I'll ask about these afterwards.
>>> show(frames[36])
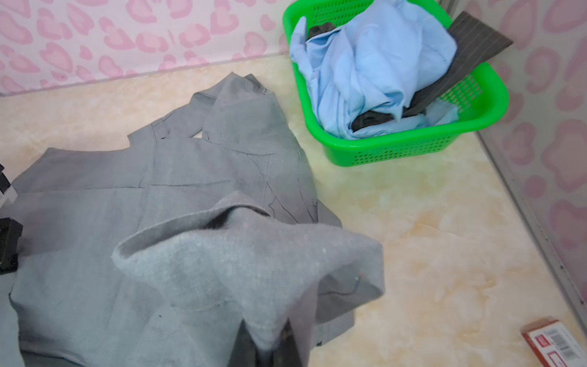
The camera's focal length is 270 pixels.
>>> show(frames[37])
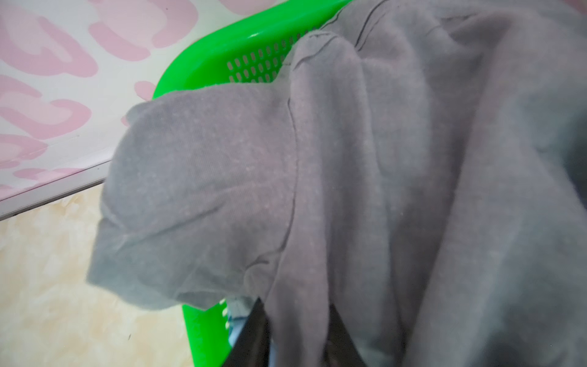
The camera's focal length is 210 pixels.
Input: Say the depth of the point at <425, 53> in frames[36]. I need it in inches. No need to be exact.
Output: 16 inches.
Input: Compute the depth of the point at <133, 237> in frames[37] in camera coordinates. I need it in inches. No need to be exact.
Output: 3 inches.
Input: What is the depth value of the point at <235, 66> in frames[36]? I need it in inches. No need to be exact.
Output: 24 inches.
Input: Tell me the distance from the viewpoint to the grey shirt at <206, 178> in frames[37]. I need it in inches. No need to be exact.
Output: 3 inches.
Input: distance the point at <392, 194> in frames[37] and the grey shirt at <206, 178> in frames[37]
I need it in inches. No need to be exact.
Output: 3 inches.
